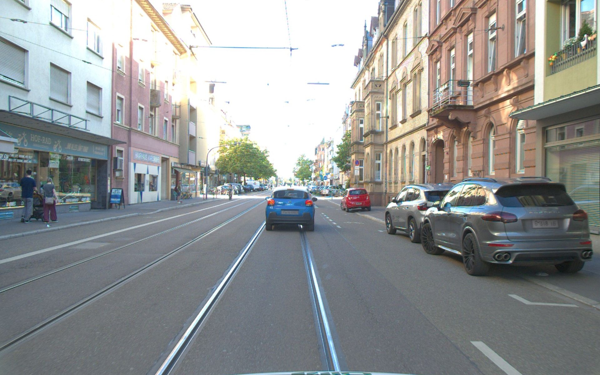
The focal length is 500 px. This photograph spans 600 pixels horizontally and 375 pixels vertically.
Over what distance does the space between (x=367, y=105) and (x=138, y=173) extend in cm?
1841

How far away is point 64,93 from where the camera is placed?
24.2m

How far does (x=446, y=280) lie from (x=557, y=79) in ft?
25.4

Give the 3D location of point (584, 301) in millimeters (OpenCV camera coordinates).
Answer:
(3975, 1586, 7175)

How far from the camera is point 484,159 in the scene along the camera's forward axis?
1875 centimetres

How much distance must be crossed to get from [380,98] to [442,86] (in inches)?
729

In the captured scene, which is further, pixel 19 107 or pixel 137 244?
pixel 19 107

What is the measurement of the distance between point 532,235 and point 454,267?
1.96m

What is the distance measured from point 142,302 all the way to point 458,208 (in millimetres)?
6328

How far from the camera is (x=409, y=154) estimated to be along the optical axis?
100ft

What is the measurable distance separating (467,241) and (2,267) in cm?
863

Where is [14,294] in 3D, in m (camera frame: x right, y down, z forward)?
(-4.07, 1.46, 7.06)

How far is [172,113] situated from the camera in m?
47.3

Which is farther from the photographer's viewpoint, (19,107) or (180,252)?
(19,107)

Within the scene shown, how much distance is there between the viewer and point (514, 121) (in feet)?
53.8

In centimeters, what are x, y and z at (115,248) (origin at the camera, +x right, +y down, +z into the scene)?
(-451, 146, 1200)

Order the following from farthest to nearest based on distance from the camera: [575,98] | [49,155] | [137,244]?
[49,155] → [137,244] → [575,98]

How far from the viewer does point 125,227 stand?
18.5 m

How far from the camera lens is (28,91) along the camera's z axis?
67.5 ft

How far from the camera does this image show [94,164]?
2969 centimetres

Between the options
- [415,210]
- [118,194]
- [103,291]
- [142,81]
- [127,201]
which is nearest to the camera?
[103,291]

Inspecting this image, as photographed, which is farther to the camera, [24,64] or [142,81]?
[142,81]

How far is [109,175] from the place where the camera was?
29805 mm
